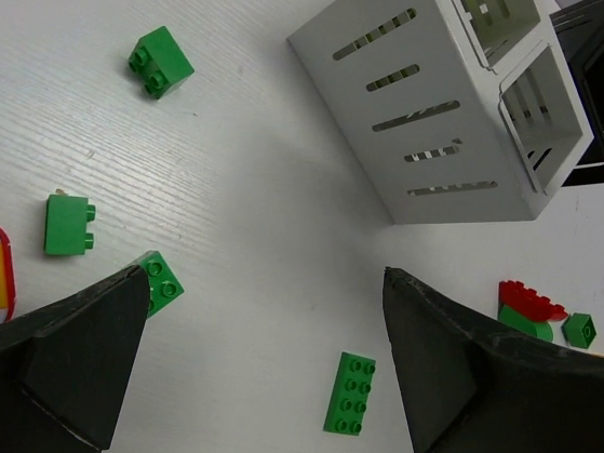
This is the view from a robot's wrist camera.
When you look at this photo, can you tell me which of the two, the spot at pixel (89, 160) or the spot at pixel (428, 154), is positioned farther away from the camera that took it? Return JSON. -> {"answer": "spot at pixel (428, 154)"}
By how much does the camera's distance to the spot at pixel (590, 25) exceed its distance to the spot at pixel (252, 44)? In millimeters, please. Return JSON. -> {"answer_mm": 49}
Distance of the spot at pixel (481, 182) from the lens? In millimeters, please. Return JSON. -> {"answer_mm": 306}
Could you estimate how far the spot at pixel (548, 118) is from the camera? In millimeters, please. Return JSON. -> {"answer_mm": 335}
